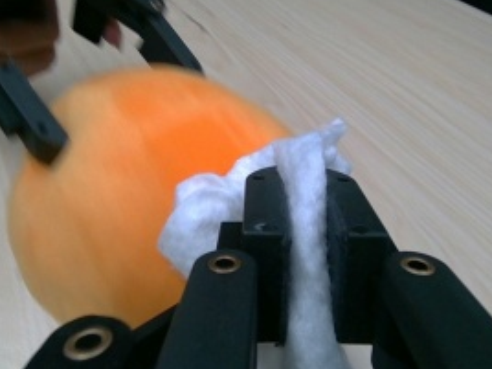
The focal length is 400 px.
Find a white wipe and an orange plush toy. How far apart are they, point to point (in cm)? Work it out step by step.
White wipe: at (303, 368), depth ≈ 7.3 cm
Orange plush toy: at (160, 129), depth ≈ 12.2 cm
Gap in the image plane ≈ 6.2 cm
Depth gap = 12.2 - 7.3 = 4.9 cm
Straight-line distance = √(gap in the image plane² + depth gap²) = √(6.2² + 4.9²) = 7.9 cm
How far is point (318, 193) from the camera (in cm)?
9.1
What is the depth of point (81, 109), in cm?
14.3
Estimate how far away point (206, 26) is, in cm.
41.0
